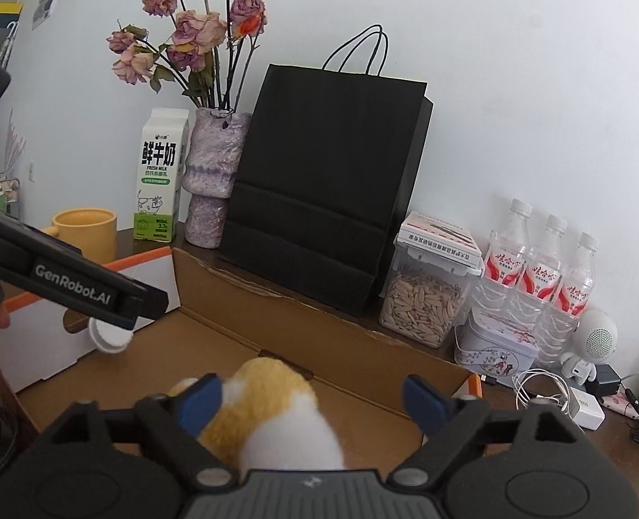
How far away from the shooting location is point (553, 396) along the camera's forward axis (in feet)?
1.123

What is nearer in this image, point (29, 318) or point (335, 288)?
point (29, 318)

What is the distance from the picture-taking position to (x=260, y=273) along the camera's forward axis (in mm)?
518

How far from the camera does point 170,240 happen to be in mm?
557

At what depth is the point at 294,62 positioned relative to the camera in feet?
1.794

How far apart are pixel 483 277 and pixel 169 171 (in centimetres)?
52.4

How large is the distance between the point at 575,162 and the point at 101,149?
1156mm

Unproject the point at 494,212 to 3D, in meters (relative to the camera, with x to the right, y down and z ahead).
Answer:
(0.270, -0.080, 0.467)

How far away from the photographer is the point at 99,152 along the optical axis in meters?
0.835

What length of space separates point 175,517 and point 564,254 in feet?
1.776

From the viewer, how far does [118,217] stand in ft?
2.727

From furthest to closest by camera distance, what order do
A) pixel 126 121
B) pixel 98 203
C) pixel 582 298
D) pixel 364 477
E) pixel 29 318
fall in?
pixel 98 203, pixel 126 121, pixel 582 298, pixel 29 318, pixel 364 477

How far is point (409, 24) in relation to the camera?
0.455 m

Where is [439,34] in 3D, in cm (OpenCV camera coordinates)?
(19.7, -38.2, 44.0)

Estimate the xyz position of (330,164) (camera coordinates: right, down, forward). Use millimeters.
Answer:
(15, -131, 448)

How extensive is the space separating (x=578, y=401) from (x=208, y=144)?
2.188 feet

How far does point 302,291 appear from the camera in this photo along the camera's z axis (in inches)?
19.37

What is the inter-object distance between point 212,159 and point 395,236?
1.025 feet

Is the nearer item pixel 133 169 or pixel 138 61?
pixel 138 61

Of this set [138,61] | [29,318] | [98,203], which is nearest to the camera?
[29,318]

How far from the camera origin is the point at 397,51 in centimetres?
47.5

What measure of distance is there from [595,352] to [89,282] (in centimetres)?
58.5

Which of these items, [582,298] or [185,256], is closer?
[185,256]
